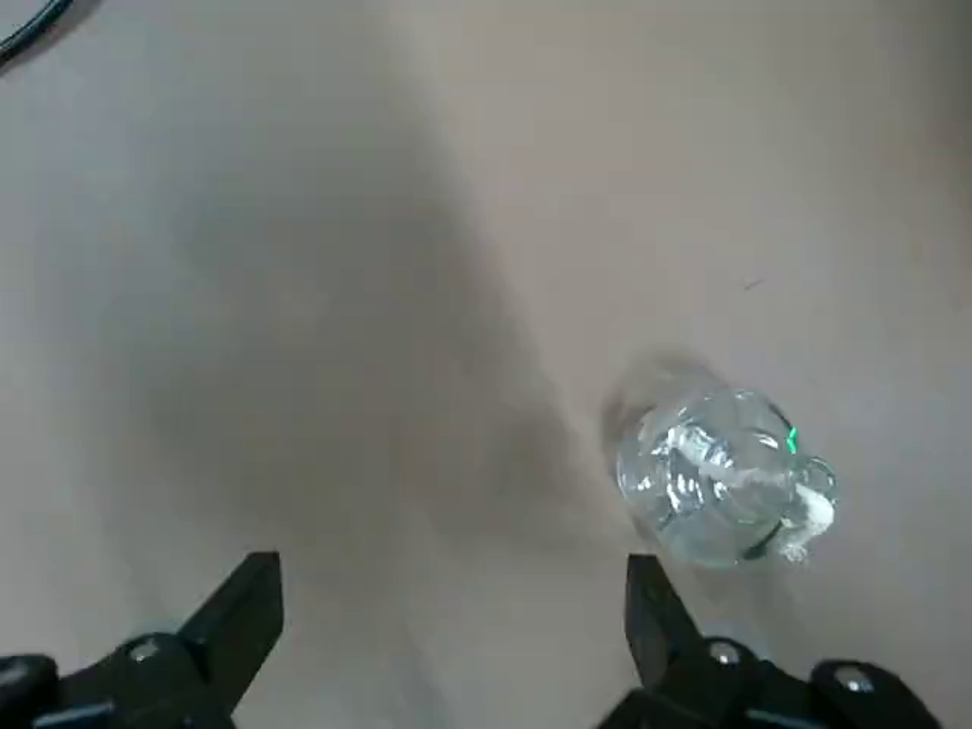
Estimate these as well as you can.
1. How far must the arm move sideways so the gripper is aligned with the lamp @ (x=728, y=483)?
1) right 10.7 cm 2) left 10.7 cm
1)
2. How far in front of the tool tip does the lamp @ (x=728, y=483) sit along the tool axis, ignoring sideways offset?
1) 9.2 cm 2) 6.5 cm 3) 13.1 cm
1)
